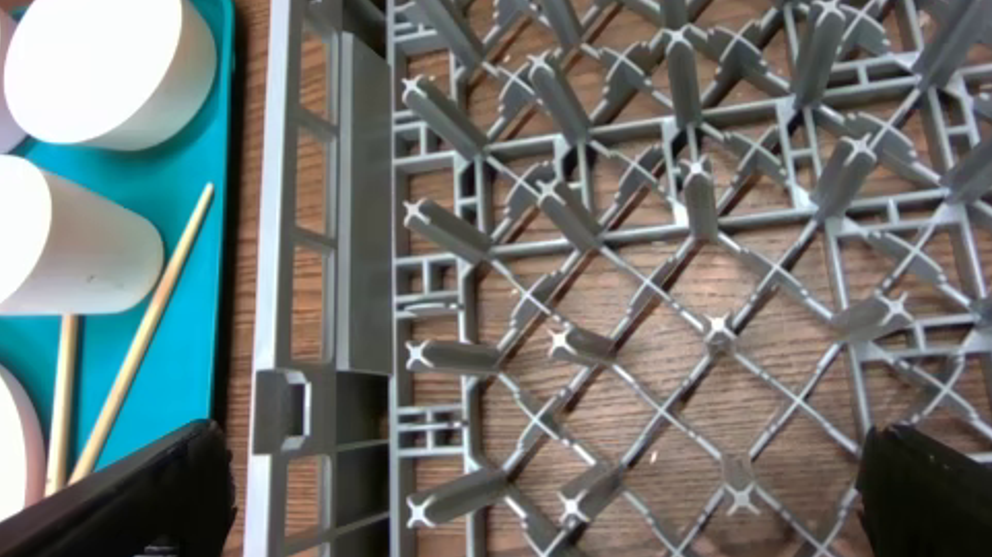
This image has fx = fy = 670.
Please report the distance between the fingertips and the teal tray at [151, 178].
(a) 47 mm (b) 96 mm (c) 394 mm (d) 194 mm
-> (c)
